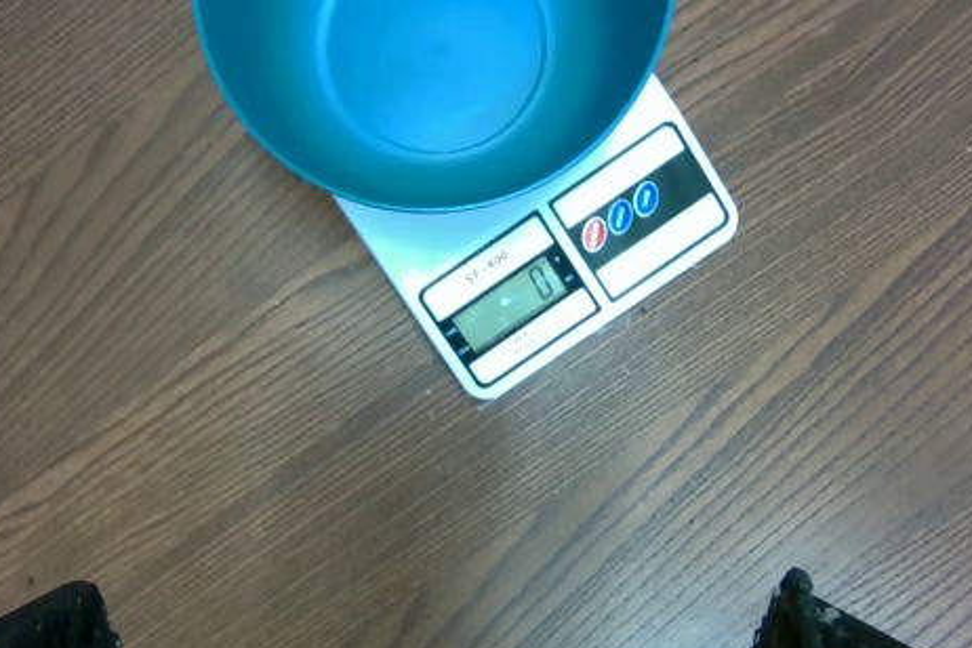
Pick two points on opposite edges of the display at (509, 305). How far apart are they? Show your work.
Physical size ≈ 5.2 cm
Endpoints: (463, 336), (556, 275)
Size in the image = √((556 - 463)² + (336 - 275)²) = 111 px
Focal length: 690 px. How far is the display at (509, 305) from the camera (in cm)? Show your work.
Depth = focal length · physical size / size in the image = 690 · 5.2 / 111 = 32.3 cm
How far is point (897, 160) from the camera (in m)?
0.330
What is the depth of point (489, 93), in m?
0.300
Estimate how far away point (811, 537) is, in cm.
33.9
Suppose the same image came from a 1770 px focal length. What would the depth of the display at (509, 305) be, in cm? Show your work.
Depth = focal length · physical size / size in the image = 1770 · 5.2 / 111 = 82.9 cm
